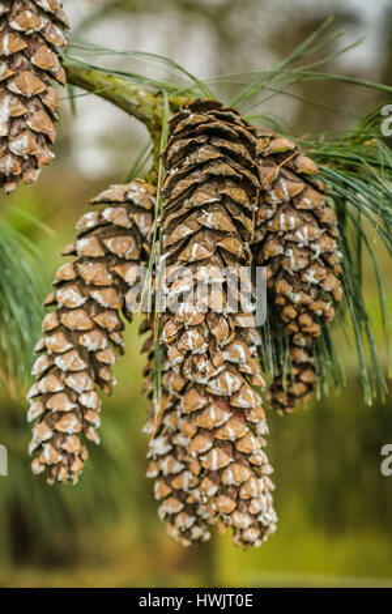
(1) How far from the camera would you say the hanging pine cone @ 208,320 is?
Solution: roughly 33.8 cm
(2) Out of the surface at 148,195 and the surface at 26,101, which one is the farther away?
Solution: the surface at 148,195
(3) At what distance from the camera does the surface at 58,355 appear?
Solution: roughly 37.9 cm
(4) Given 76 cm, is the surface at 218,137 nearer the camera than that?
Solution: yes
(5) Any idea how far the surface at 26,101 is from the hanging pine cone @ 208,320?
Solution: roughly 10.6 cm
